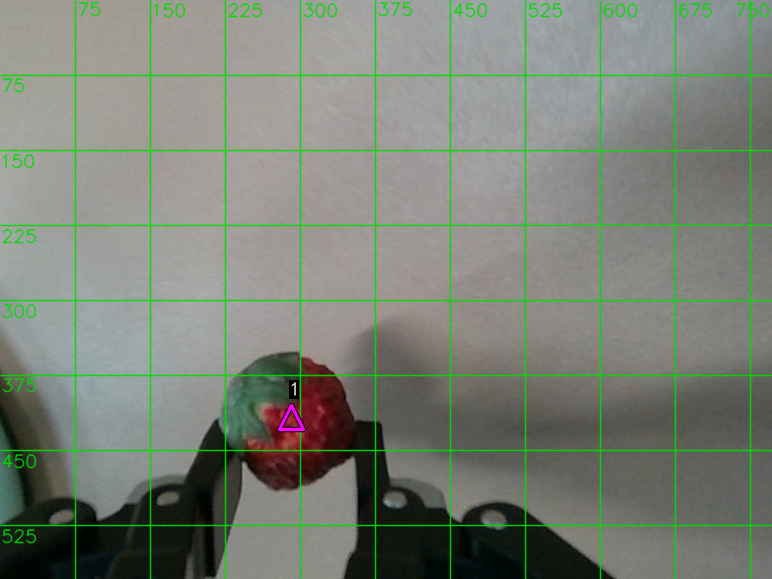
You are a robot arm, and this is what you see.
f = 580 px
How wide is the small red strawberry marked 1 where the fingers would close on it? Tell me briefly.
About 32 mm, judging by the image.
